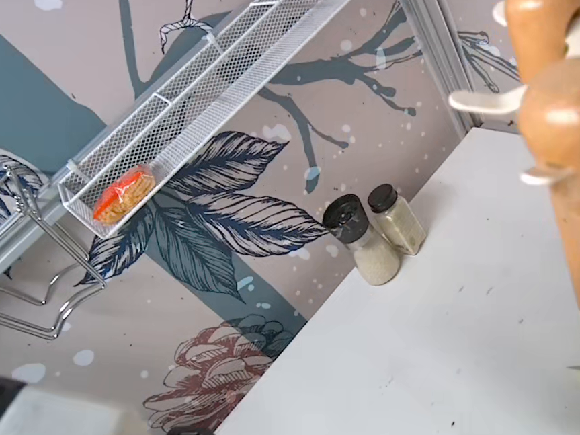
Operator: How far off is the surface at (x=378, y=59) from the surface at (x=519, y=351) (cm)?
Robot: 47.8
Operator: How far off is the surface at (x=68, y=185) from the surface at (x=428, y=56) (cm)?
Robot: 56.5
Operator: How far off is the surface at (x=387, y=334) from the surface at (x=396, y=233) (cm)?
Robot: 13.9
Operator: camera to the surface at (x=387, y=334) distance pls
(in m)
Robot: 0.608
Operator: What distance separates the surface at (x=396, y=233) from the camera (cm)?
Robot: 65.2
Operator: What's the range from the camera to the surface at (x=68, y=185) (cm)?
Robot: 56.2
